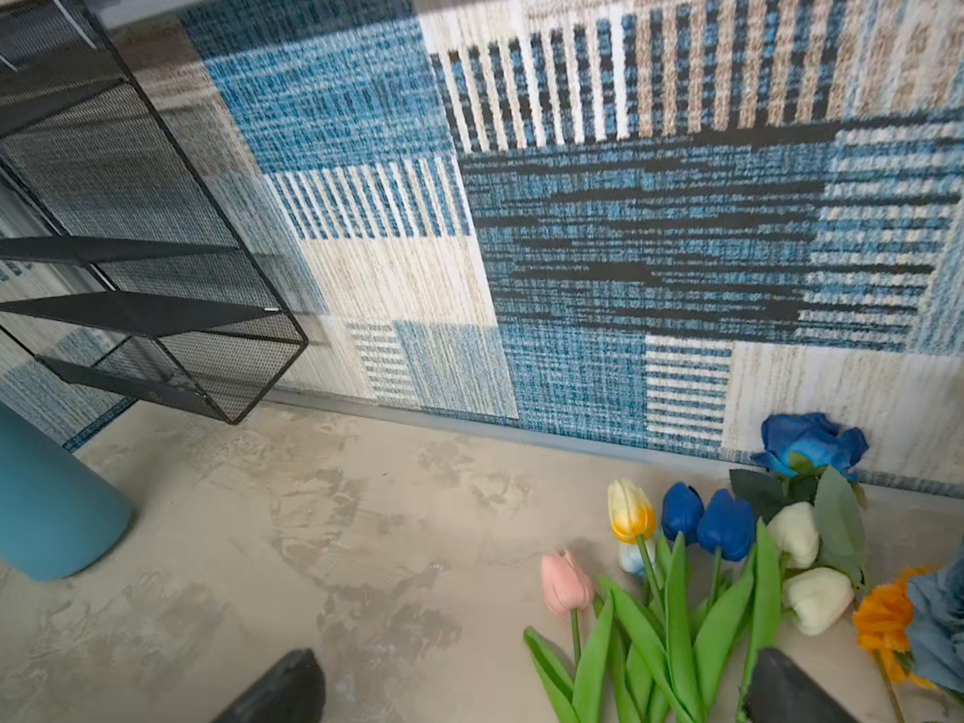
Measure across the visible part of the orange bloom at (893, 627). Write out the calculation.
Physical size ≈ 6.1 cm
Endpoints: (893, 580), (895, 684)
Size in the image = √((895 - 893)² + (684 - 580)²) = 104 px
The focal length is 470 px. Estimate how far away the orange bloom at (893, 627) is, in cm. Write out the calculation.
Distance from the camera = focal length × physical size / size in the image = 470 × 6.1 / 104 = 27.6 cm
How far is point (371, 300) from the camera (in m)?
0.498
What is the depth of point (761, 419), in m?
0.406
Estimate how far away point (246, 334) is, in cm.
57.6
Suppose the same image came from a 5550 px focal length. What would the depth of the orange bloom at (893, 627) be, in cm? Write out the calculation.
Distance from the camera = focal length × physical size / size in the image = 5550 × 6.1 / 104 = 325.5 cm
